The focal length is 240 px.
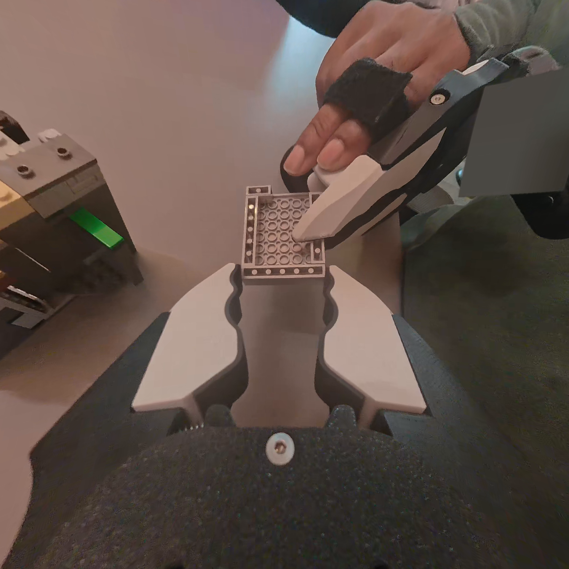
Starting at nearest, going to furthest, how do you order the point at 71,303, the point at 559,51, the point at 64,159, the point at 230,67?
1. the point at 64,159
2. the point at 71,303
3. the point at 559,51
4. the point at 230,67

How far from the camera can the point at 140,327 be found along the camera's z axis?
0.177m

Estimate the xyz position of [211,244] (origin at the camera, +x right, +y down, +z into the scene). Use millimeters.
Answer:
(-67, -36, 217)

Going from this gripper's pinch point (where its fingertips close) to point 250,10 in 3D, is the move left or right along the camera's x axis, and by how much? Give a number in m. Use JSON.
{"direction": "left", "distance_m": 0.048}

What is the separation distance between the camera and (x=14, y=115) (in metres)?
0.191

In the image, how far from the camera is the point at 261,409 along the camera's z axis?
0.621 feet

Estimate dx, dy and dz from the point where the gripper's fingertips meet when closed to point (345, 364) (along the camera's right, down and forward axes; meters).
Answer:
(0.020, 0.033, -0.072)

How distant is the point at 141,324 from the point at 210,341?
0.426ft

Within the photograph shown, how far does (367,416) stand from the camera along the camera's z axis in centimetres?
6.4

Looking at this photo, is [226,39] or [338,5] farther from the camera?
[226,39]

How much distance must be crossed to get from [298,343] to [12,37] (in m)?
0.370

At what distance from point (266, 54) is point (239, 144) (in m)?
0.177

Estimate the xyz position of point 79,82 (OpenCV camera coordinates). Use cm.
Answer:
(-18.8, -18.6, 21.9)

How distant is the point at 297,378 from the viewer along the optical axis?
0.207 meters

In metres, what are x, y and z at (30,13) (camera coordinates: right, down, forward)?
(-0.237, -0.254, 0.223)

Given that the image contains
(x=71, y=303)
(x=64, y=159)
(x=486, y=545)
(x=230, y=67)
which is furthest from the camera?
(x=230, y=67)

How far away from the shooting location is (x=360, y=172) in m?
0.119

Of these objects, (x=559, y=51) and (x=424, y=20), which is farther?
(x=559, y=51)

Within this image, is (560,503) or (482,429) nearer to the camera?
(482,429)

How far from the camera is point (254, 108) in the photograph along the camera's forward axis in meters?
0.290

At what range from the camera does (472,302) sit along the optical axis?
202 millimetres

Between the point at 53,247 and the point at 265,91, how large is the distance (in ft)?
1.007

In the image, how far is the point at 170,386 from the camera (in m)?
0.064

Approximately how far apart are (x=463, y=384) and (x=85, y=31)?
477 mm

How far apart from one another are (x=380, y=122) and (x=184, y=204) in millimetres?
173

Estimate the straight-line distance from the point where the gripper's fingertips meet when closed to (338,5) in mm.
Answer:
165

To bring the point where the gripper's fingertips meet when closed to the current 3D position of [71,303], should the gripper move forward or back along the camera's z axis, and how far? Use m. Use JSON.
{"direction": "forward", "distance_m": 0.023}
